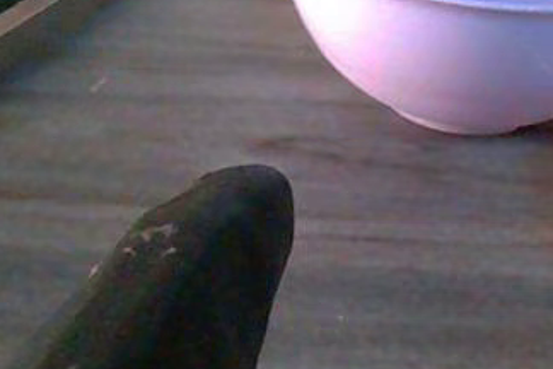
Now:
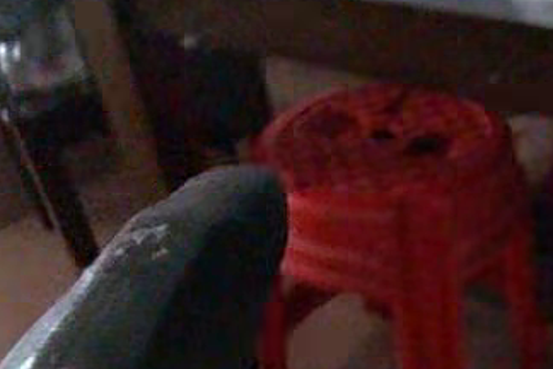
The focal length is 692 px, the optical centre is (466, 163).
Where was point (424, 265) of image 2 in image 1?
out of view
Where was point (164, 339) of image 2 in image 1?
on the gripper
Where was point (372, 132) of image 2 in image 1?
out of view
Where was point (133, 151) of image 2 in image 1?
out of view
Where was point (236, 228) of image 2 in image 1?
on the gripper
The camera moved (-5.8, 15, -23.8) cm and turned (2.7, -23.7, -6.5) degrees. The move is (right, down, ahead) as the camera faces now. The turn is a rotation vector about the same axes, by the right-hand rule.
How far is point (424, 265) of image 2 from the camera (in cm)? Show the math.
Match in image 1: out of view, so can't triangulate
Depth: about 65.7 cm
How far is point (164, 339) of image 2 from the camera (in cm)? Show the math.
Match in image 1: it moves with the camera, so can't triangulate
Depth: about 6.3 cm
